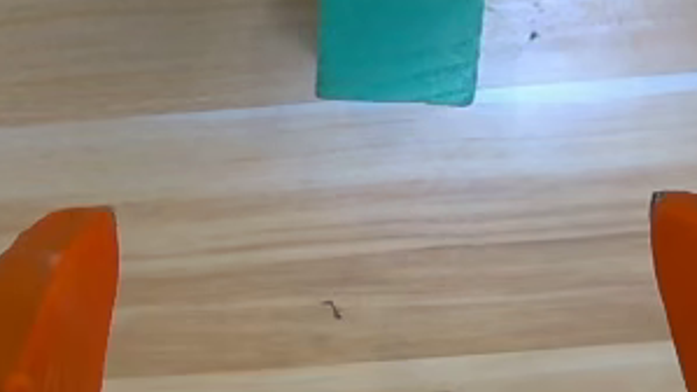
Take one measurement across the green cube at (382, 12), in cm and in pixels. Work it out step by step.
Actual size ≈ 3.9 cm
Endpoints: (319, 10), (480, 16)
Size in pixels = √((480 - 319)² + (16 - 10)²) = 161 px
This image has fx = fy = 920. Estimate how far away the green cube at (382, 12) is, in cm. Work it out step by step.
Distance from the camera = focal length · actual size / size in pixels = 920 · 3.9 / 161 = 22.3 cm
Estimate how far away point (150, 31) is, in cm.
27.0
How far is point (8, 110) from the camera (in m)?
0.279
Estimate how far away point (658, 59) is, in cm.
27.0
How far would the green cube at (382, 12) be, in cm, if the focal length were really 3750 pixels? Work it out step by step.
Distance from the camera = focal length · actual size / size in pixels = 3750 · 3.9 / 161 = 90.8 cm
